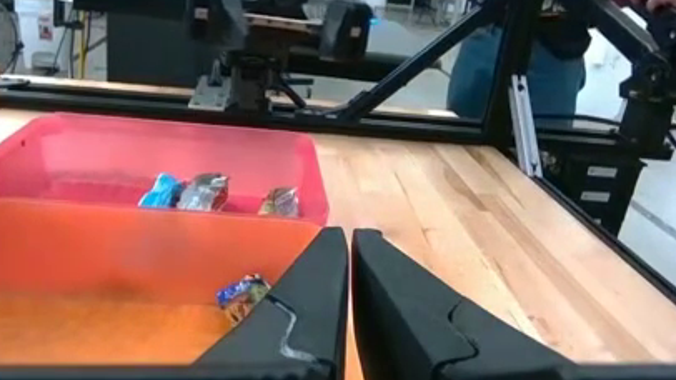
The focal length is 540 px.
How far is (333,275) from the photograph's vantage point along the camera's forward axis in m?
0.083

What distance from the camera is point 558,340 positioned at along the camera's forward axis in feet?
1.292

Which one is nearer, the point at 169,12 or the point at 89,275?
the point at 89,275

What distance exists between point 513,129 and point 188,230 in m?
0.553

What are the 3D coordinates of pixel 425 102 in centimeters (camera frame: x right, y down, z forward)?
(14.6, -14.9, 91.7)

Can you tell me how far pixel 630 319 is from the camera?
0.430m

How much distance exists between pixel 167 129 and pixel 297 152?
12.8 centimetres

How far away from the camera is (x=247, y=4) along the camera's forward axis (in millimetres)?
543

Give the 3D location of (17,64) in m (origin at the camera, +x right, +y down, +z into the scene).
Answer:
(-2.071, -0.809, 3.282)

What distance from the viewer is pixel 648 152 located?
818 mm

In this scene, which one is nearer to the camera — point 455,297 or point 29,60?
point 455,297

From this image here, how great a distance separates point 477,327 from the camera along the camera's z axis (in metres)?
0.068

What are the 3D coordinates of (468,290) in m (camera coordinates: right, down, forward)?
(0.102, 0.078, 0.437)

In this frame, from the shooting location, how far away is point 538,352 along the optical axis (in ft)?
0.210

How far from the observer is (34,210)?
1.084 feet

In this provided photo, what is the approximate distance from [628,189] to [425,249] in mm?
496

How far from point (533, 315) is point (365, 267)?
367 millimetres

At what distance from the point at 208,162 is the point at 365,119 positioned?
1.033 feet

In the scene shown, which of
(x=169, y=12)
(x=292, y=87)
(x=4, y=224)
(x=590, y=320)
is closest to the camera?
(x=4, y=224)

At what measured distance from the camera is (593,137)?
813mm

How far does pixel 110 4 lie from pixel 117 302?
84.4 centimetres

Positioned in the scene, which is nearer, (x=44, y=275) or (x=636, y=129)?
(x=44, y=275)

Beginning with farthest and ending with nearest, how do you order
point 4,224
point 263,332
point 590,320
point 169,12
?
point 169,12, point 590,320, point 4,224, point 263,332
